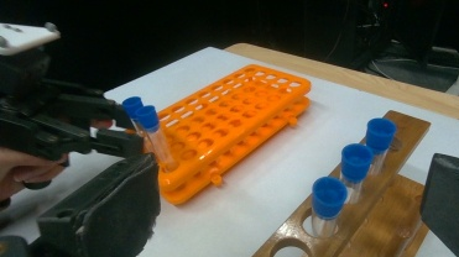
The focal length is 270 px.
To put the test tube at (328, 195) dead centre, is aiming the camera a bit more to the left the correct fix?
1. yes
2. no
2
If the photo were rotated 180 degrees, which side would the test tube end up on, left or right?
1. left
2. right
1
